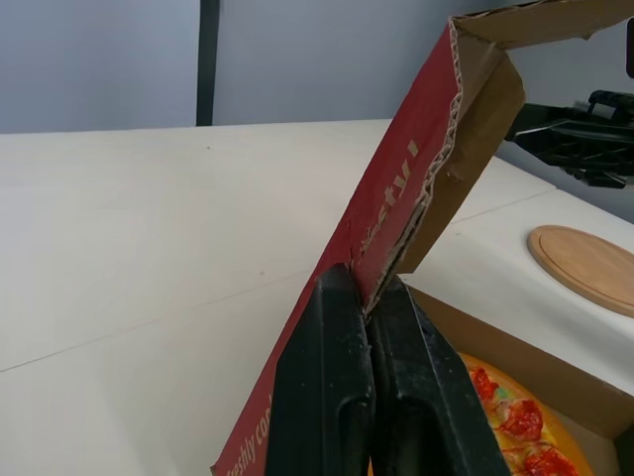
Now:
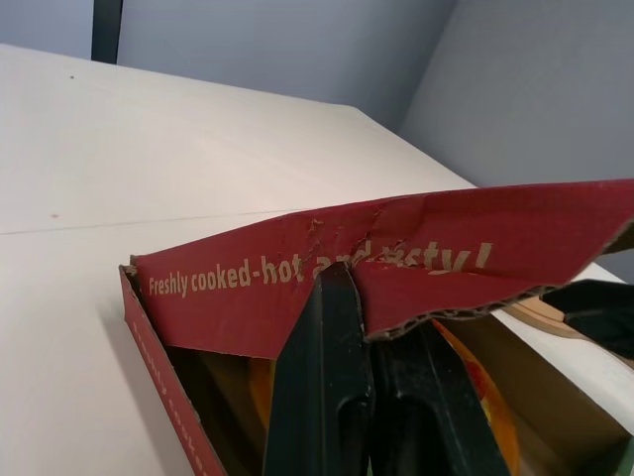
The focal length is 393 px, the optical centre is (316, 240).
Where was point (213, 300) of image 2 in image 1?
hidden
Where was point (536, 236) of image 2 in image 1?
on the gripper
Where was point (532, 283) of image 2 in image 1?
on the gripper
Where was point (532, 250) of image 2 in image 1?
on the gripper
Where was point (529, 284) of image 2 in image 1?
on the gripper
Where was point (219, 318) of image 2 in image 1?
hidden
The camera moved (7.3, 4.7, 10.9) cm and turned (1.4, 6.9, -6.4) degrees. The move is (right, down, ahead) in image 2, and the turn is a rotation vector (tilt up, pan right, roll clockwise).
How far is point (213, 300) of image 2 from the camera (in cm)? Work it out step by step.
Match in image 1: hidden, so can't triangulate
Depth by eye ~ 14.5 cm
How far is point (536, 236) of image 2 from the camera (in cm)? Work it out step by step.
Match in image 1: it moves with the camera, so can't triangulate
Depth by eye ~ 6.2 cm
